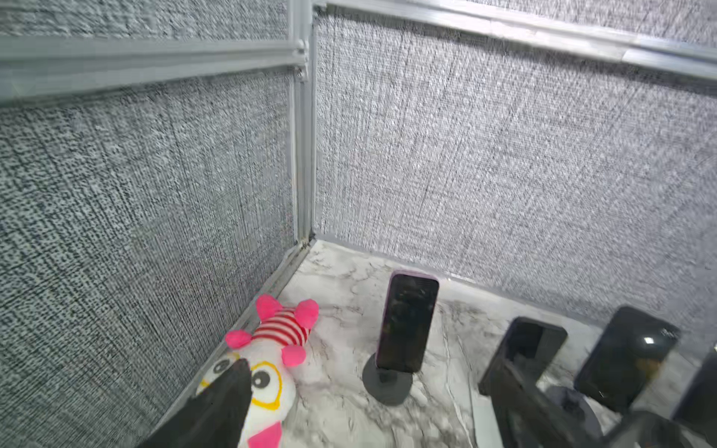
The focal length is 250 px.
To centre the dark phone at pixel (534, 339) by extending the frame, which side should I extend, right or left?
[A] right [B] left
[A] right
If the arm jogs its gripper a bit to the right in the camera image, does that move it away from or toward the dark phone?
[A] toward [B] away from
[A] toward
